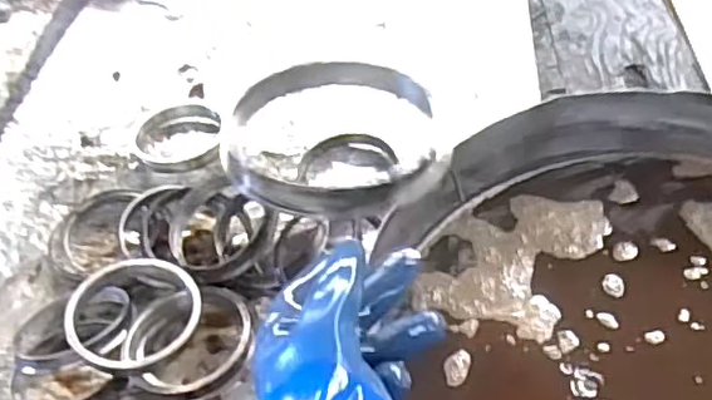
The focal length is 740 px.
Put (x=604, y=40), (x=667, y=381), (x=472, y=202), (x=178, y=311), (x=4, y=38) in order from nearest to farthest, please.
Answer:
(x=667, y=381) < (x=472, y=202) < (x=178, y=311) < (x=604, y=40) < (x=4, y=38)

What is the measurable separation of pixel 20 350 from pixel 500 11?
110.3cm

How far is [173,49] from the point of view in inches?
63.19

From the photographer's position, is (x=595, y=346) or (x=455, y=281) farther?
(x=455, y=281)

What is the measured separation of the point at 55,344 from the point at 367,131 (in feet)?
2.029

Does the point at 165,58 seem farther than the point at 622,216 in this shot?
Yes

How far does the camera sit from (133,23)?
5.505ft

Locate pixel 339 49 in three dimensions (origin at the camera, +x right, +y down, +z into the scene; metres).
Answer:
(-0.033, -0.307, 1.517)

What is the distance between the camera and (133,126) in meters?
1.408

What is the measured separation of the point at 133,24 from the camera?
1.675 metres

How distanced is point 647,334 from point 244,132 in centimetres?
88.1

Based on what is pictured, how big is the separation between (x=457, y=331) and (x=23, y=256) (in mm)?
823

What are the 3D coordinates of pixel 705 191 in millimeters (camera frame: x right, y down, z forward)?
(362, -9, 767)

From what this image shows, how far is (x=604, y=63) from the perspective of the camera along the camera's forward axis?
1403 millimetres

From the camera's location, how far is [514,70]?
4.559ft

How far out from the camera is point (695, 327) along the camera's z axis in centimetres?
65.0

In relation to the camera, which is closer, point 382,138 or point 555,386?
point 555,386

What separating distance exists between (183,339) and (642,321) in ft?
1.973

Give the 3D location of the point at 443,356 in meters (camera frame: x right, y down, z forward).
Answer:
(0.078, 0.140, 0.657)

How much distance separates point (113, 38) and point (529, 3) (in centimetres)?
89.8

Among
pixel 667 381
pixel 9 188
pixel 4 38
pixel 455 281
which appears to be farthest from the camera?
pixel 4 38

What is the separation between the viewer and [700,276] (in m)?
0.687

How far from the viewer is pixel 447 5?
1.607 metres
